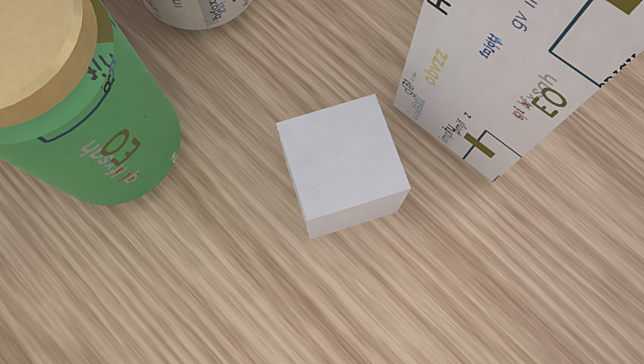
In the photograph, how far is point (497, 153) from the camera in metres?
0.236

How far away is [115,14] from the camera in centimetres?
29.0

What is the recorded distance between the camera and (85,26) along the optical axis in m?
0.165

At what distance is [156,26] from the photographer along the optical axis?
0.288 metres

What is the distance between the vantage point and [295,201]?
260mm

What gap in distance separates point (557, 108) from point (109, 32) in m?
0.158

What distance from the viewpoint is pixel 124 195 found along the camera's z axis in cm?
24.5

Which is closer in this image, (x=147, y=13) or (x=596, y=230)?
(x=596, y=230)

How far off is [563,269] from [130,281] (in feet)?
0.683

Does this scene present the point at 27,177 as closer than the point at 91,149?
No

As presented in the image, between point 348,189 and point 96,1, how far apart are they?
0.117m

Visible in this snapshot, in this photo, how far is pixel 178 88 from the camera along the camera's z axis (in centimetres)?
27.7

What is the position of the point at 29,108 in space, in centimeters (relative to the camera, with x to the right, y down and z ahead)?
(-9.0, -2.3, 16.0)

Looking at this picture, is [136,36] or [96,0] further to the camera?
[136,36]

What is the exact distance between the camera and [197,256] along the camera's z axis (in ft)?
0.829

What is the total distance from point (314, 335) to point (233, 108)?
12.3cm

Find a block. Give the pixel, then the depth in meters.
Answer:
(343, 165), 0.217 meters

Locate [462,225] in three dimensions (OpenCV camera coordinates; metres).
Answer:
(0.069, 0.022, 0.256)
